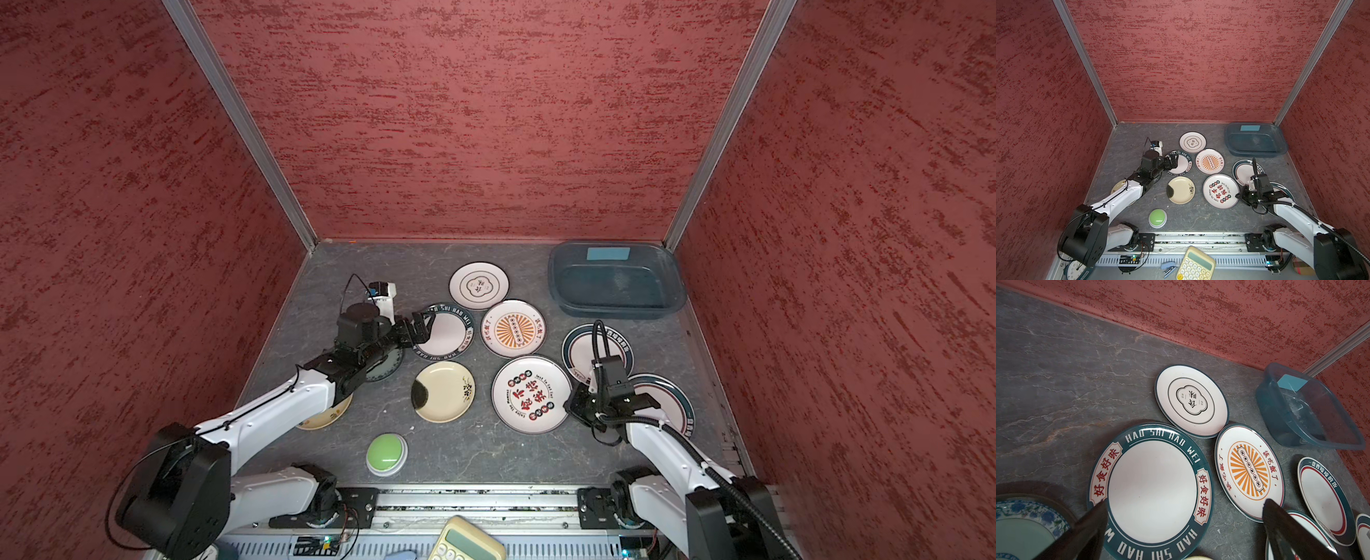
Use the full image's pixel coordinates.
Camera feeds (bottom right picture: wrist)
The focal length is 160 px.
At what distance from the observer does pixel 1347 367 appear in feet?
1.979

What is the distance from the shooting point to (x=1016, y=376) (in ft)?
0.769

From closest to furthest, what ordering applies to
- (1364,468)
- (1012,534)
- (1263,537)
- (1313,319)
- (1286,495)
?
1. (1012,534)
2. (1263,537)
3. (1286,495)
4. (1313,319)
5. (1364,468)

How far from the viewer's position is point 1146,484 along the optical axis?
23.6 cm

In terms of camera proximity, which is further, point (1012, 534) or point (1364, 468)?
point (1364, 468)

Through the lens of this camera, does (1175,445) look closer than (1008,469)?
No

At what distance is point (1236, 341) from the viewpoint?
51.2 centimetres

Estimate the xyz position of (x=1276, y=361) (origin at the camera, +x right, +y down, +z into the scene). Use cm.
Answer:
(37.3, -21.8, 62.0)

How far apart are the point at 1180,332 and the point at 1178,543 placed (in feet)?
1.524

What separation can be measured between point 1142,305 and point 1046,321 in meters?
0.201

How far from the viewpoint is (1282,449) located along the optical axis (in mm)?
430

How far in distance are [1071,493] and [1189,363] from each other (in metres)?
0.362

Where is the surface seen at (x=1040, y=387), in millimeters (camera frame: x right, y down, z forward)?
(-215, -46, 241)

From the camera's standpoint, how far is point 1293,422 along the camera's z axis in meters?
0.358

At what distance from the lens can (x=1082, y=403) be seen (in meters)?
0.256

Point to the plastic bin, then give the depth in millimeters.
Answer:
(1278, 415), 395 millimeters

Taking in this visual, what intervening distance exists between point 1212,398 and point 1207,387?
0.031 m

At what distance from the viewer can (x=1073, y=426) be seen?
0.234 metres
